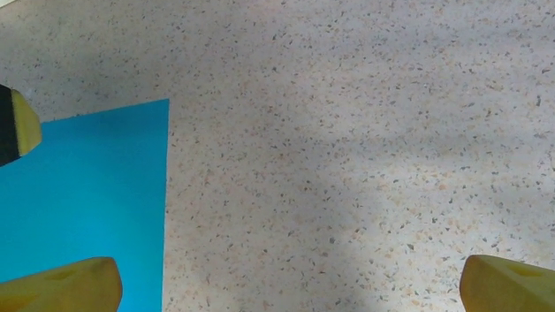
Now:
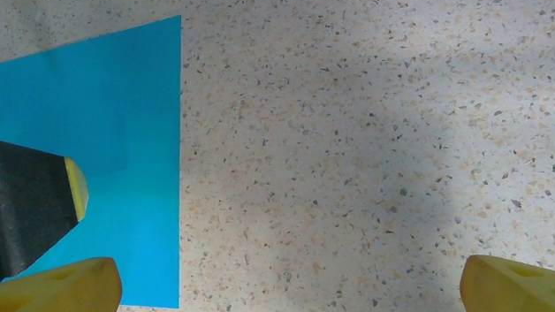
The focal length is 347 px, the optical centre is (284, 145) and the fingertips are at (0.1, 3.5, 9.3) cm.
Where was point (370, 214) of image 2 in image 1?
[308, 258]
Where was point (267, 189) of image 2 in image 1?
[227, 241]
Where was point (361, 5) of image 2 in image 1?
[300, 101]
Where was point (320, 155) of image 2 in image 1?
[269, 212]
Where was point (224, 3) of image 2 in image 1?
[196, 92]
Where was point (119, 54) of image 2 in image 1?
[104, 128]
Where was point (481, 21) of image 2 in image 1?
[382, 116]
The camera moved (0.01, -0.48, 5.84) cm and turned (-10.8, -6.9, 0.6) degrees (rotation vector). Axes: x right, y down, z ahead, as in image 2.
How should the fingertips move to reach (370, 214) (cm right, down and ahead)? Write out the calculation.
In image 1: (308, 258)
Lens distortion: small
Without the rotation = (308, 258) rotated by (10.8, 6.9, -0.6) degrees = (350, 190)
Shift in y = 190 - 214 = -24 px
Pixels from centre = 190 - 145 = 45 px
Depth = (focal length × move down - pixels from centre × move ahead) / shift = (347 × (-0.48) - 45 × 5.84) / (-24) = (-166.56 - 262.8) / (-24) = -429.36 / (-24) = 17.9 cm
Right of the camera = (x - centre x) × depth / focal length = (370 - 284) × 17.9 / 347 = 4.4 cm
Down from the camera = (y - centre y) × depth / focal length = (214 - 145) × 17.9 / 347 = 3.6 cm
Offset = (right, down, depth) - fingertips = (4.4, 3.6, 17.9) - (0.1, 3.5, 9.3) = (4.3, 0.1, 8.6) cm
If I closed now, would that point be between the fingertips? no
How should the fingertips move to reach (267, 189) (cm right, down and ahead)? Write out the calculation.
In image 1: (227, 241)
Lens distortion: small
Without the rotation = (227, 241) rotated by (10.8, 6.9, -0.6) degrees = (271, 173)
Shift in y = 173 - 189 = -16 px
Pixels from centre = 173 - 145 = 28 px
Depth = (focal length × move down - pixels from centre × move ahead) / shift = (347 × (-0.48) - 28 × 5.84) / (-16) = (-166.56 - 163.52) / (-16) = -330.08 / (-16) = 20.6 cm
Right of the camera = (x - centre x) × depth / focal length = (267 - 284) × 20.6 / 347 = -1.0 cm
Down from the camera = (y - centre y) × depth / focal length = (189 - 145) × 20.6 / 347 = 2.6 cm
Offset = (right, down, depth) - fingertips = (-1.0, 2.6, 20.6) - (0.1, 3.5, 9.3) = (-1.1, -0.9, 11.3) cm
If I closed now, would that point be between the fingertips? no
